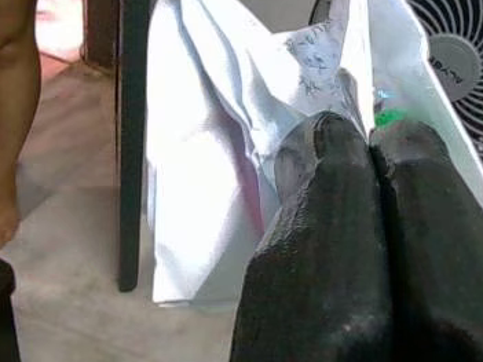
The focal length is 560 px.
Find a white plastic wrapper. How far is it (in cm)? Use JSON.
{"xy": [231, 84], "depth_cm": 12.3}
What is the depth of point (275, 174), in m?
0.118
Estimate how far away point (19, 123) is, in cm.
98.5
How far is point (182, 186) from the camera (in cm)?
11.7
